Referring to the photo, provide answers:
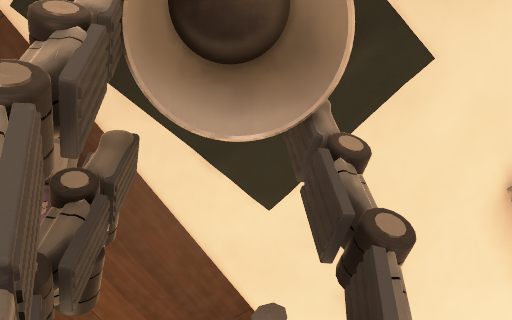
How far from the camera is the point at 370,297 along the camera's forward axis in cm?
10.1

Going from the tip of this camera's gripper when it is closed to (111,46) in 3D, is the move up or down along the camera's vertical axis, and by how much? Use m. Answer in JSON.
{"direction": "up", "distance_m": 0.020}

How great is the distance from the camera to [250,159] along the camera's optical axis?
1.466 ft

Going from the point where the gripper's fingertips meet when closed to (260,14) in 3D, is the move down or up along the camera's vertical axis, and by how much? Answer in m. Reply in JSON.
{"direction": "up", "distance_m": 0.058}

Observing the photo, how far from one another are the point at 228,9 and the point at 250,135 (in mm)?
87

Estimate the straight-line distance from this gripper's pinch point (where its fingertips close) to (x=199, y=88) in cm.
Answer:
3.3

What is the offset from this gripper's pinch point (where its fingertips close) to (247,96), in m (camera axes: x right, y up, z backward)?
(0.012, 0.015, -0.028)

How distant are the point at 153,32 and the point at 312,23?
0.061 meters

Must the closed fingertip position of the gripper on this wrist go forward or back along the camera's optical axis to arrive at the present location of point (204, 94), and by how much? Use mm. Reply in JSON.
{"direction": "forward", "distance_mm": 23}

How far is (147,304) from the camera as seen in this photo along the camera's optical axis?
1.466 m

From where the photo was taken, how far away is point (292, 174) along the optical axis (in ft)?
1.498

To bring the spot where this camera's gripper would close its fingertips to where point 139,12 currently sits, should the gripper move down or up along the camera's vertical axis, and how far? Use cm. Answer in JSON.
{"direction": "up", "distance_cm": 3.8}

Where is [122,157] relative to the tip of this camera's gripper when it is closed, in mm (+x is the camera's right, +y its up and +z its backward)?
(-31, -9, -5)

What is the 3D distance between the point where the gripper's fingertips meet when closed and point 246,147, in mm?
288

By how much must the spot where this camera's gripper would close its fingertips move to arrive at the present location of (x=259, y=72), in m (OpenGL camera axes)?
(0.017, 0.029, -0.048)

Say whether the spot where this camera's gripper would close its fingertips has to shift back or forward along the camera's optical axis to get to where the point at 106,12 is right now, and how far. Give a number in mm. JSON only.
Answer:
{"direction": "back", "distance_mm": 35}

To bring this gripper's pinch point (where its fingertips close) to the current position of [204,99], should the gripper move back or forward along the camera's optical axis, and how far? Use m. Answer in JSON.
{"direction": "forward", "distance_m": 0.019}

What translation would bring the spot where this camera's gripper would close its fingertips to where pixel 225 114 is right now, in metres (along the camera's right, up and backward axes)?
(0.005, 0.006, -0.011)

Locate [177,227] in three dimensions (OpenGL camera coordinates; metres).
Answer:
(-0.233, -0.200, -1.348)

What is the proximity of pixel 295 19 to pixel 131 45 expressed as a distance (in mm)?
89
